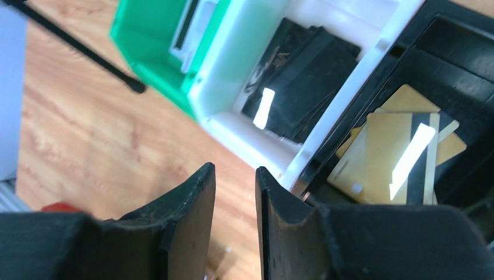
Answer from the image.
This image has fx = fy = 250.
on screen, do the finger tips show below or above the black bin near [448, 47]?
The finger tips appear below the black bin near [448, 47] in the picture.
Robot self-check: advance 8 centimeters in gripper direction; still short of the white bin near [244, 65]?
Yes.
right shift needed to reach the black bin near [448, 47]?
Yes.
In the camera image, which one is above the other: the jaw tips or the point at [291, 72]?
The point at [291, 72] appears above the jaw tips in the camera image.
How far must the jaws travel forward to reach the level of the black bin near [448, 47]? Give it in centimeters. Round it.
The black bin near [448, 47]: 10 centimeters.
